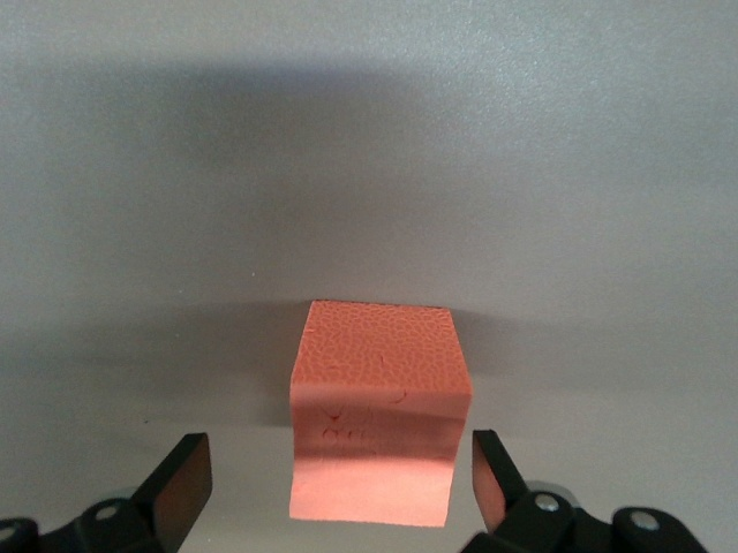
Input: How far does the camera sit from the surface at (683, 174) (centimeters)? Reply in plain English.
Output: The surface at (683, 174) is at a depth of 17.0 cm.
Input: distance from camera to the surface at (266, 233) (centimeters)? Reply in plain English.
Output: The range from the camera to the surface at (266, 233) is 18.2 cm.
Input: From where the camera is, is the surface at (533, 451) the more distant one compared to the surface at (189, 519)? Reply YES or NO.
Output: YES
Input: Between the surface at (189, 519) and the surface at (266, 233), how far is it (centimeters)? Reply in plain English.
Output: From the surface at (266, 233) to the surface at (189, 519) it is 10.4 cm.
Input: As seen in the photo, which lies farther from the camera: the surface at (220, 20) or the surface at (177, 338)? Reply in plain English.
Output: Of the two, the surface at (220, 20) and the surface at (177, 338), the farther is the surface at (177, 338).
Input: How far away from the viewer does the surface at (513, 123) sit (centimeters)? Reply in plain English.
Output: The distance between the lens and the surface at (513, 123) is 16.4 cm.
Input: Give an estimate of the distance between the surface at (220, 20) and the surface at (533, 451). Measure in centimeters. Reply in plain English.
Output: Between the surface at (220, 20) and the surface at (533, 451), the distance is 23.3 cm.
